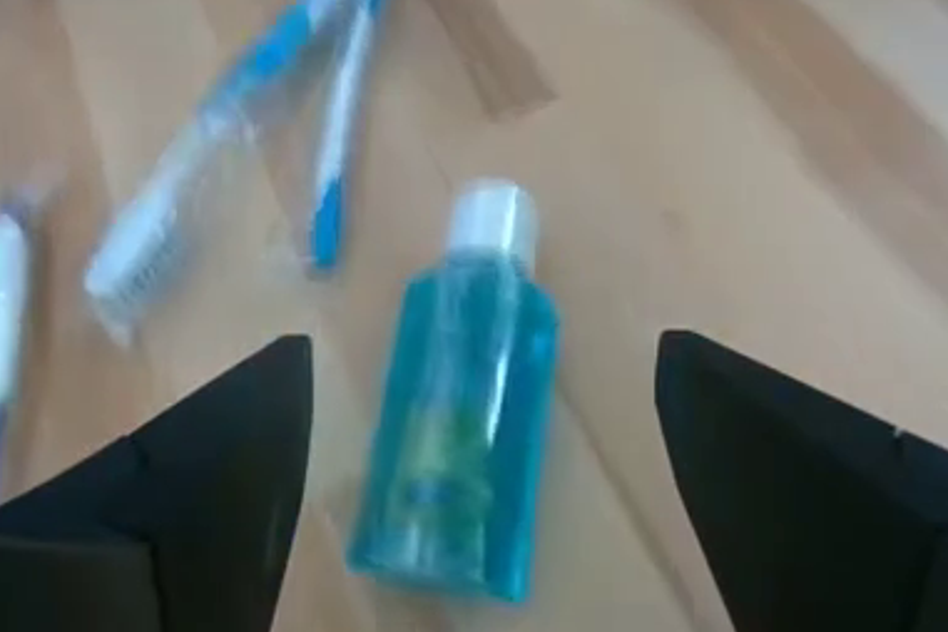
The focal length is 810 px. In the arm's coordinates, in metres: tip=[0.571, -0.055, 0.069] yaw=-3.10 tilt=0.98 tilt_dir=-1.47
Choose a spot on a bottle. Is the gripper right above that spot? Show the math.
Bottle: pixel (461, 399)
Where the gripper would land: (500, 496)
Offset right in the image ≈ -0.006 m
Offset up in the image ≈ 0.020 m
Image right, in the arm's axes = (cos(yaw), sin(yaw)) = (cos(-3.10), sin(-3.10)) = (-0.999, -0.042)
Image up, in the arm's axes = (-sin(yaw), cos(yaw)) = (0.042, -0.999)
Move = offset right × image right + offset up × image up = -0.006 × (-0.999, -0.042) + 0.020 × (0.042, -0.999) = (0.007, -0.020) m
Goal = tip + move = (0.571, -0.055) + (0.007, -0.020) = (0.578, -0.075) m
Distance to move = √(0.007² + (-0.020)²) = 0.021 m
Lined up (within 0.02 m)? 0.021 ≥ 0.02, so no
